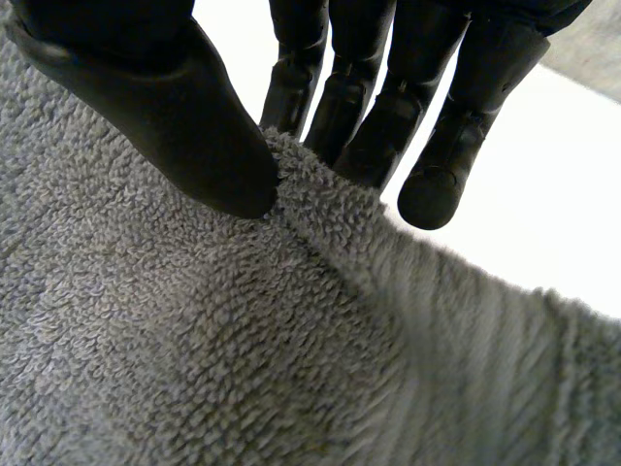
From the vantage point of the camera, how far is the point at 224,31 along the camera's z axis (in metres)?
0.425

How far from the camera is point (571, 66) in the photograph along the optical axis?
47.3cm

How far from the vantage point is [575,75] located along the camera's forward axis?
0.472m

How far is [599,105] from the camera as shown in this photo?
1.429 feet

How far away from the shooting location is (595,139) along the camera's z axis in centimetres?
38.4

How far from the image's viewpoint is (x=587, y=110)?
0.423 m

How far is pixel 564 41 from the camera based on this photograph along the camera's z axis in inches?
18.45

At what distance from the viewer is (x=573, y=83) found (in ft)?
1.489

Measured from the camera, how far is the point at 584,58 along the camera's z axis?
46.2cm
